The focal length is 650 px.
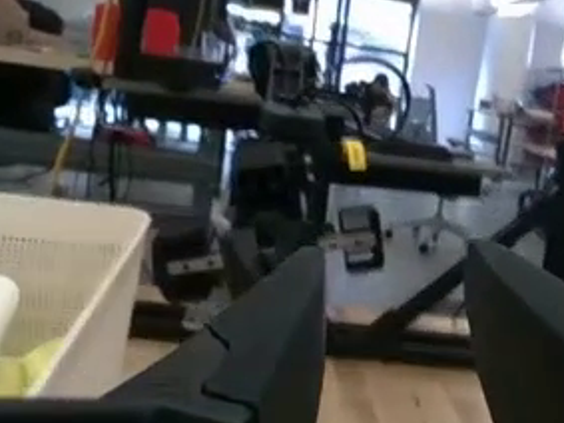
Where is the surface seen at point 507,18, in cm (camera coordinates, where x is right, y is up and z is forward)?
(167.2, 142.4, 456.2)

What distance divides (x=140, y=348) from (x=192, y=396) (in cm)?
65.5

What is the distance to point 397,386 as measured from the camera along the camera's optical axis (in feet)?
2.197

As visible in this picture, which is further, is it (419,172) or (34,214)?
(419,172)

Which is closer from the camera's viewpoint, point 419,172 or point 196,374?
point 196,374

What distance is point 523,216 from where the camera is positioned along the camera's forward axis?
722mm

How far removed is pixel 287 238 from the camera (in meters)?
0.508

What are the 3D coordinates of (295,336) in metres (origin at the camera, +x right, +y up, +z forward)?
(0.002, -0.014, 0.075)

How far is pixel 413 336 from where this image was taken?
76.3cm

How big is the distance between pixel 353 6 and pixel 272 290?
491.3 centimetres

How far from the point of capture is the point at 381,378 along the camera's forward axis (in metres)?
0.681

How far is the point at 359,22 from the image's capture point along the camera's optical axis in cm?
472.5

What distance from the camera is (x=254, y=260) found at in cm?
49.6

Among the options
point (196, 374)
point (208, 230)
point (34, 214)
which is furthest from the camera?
point (208, 230)

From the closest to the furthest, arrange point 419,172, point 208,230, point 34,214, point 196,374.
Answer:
point 196,374, point 34,214, point 208,230, point 419,172

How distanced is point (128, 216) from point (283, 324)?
1.148ft

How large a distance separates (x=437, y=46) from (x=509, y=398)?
15.959 ft

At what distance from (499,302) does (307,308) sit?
0.090 feet

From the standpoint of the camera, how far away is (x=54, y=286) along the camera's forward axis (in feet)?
1.357

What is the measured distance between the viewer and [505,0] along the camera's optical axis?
14.971ft

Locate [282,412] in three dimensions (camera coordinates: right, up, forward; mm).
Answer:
(0, -21, 69)

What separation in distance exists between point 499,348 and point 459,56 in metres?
4.873
